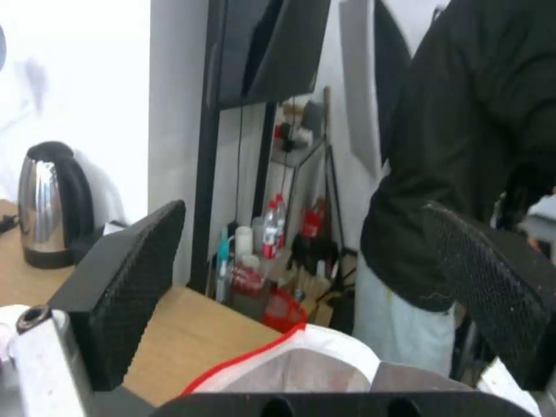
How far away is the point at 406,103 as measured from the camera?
2.387 ft

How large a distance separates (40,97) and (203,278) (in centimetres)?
61.6

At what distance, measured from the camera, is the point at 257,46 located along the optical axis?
0.825 metres

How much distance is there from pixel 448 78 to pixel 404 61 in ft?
2.677

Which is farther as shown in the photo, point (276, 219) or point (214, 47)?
point (276, 219)

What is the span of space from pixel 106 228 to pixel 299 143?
57.66 inches

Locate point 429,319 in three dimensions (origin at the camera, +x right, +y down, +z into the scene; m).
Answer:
(0.406, 0.228, 0.755)

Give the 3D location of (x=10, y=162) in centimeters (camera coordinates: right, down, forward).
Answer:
(-87.1, -10.9, 89.8)

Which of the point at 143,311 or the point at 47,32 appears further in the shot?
the point at 47,32

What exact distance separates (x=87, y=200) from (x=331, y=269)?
178.8 cm

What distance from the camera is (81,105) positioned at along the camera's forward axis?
0.751 metres

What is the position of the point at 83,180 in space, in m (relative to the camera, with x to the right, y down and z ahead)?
(-0.485, -0.050, 0.688)

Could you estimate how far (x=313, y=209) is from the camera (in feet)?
8.357

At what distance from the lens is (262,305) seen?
99.7 centimetres

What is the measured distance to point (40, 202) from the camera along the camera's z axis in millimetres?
680

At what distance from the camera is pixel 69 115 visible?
774 mm

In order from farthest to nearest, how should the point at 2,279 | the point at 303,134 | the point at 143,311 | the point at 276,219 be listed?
1. the point at 303,134
2. the point at 276,219
3. the point at 2,279
4. the point at 143,311

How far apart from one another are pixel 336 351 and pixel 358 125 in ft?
4.625

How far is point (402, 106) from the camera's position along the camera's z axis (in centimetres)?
74.2

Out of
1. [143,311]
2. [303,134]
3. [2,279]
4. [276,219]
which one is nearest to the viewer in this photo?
[143,311]

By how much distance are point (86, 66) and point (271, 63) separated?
511 mm

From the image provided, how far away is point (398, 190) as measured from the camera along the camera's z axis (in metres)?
0.764

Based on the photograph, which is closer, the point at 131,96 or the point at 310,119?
the point at 131,96
